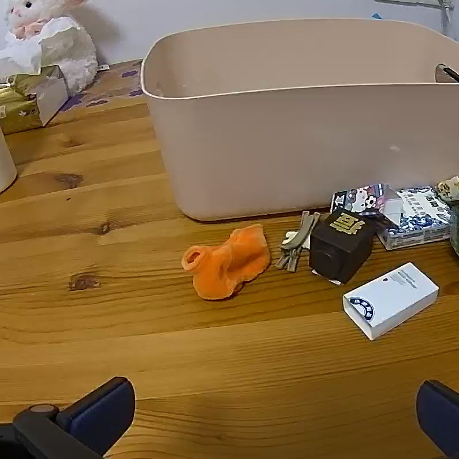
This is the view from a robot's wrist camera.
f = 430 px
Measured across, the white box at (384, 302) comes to 3.5 cm.
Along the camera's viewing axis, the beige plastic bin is 27.6 cm out.
